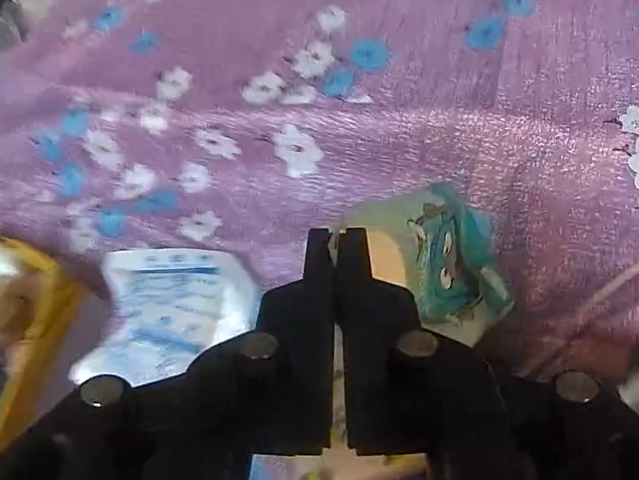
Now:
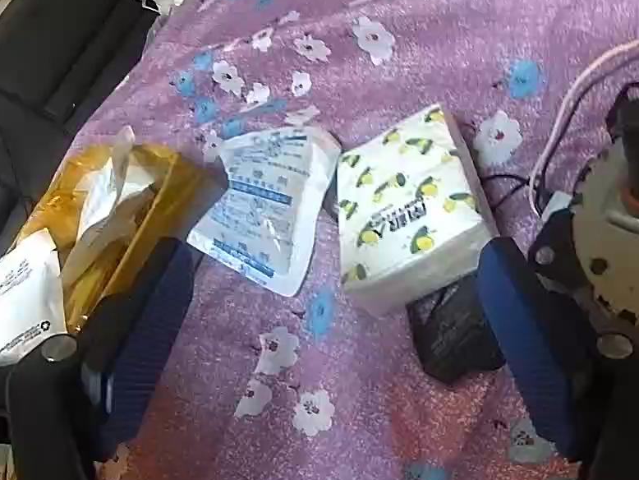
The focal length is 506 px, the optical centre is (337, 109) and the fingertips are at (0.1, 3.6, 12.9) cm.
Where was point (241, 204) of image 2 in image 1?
[147, 357]
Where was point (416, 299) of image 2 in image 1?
out of view
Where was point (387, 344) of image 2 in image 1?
out of view
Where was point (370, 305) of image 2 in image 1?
out of view
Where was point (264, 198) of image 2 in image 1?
[173, 350]
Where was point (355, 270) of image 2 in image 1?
[317, 474]
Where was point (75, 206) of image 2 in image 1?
out of view
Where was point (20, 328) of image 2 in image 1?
out of view
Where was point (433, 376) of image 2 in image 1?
out of view
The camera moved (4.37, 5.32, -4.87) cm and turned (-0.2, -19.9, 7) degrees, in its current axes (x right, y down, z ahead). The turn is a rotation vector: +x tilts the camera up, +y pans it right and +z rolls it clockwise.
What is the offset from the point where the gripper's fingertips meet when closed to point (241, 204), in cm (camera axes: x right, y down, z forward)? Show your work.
In image 1: (147, 357)
Lens distortion: too large to triangulate
Depth by eye ≈ 22.4 cm
Right of the camera = (x - centre x) * depth / focal length = (241 - 337) * 22.4 / 506 = -4.2 cm
Down from the camera = (y - centre y) * depth / focal length = (204 - 109) * 22.4 / 506 = 4.2 cm
From the fingertips = (right, down, depth) - fingertips = (-4.2, 4.2, 22.4) - (0.1, 3.6, 12.9) = (-4.3, 0.6, 9.5) cm
If I closed now, would that point be between the fingertips? no
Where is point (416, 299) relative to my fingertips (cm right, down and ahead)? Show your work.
In image 1: out of view, so can't triangulate
Depth by eye ≈ 16.6 cm
Right of the camera ≈ 2.8 cm
Down from the camera ≈ 6.6 cm
From the fingertips = (right, down, depth) - fingertips = (2.8, 6.6, 16.6) - (0.1, 3.6, 12.9) = (2.7, 3.0, 3.7) cm
If I closed now, would that point be between the fingertips? no
